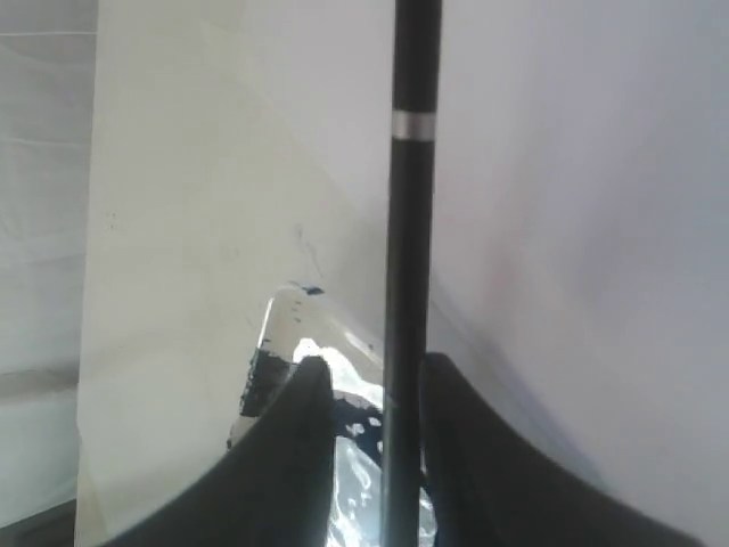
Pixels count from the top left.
In this image, the depth of the spot at pixel [549, 454] is roughly 15.1 cm.
A straight line from the spot at pixel [320, 42] to the spot at pixel [488, 245] would be 10.3 cm long.
The spot at pixel [42, 396] is at a depth of 120.0 cm.
